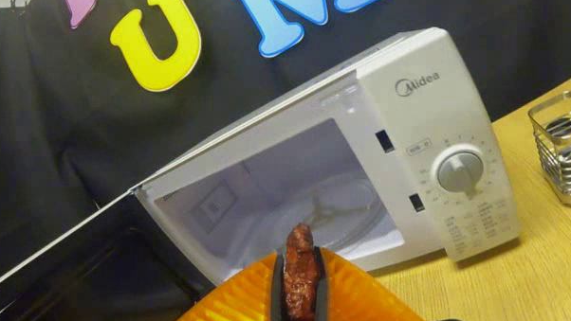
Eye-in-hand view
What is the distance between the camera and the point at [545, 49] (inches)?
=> The point at [545, 49] sits about 17.6 inches away.
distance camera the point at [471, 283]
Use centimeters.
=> Depth: 23.6 centimeters.
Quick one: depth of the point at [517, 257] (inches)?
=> 8.8 inches.
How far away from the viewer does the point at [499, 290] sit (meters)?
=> Estimated at 0.207 meters.
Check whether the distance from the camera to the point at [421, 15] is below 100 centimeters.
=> yes
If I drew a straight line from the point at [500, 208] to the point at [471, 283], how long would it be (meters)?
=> roughly 0.090 meters
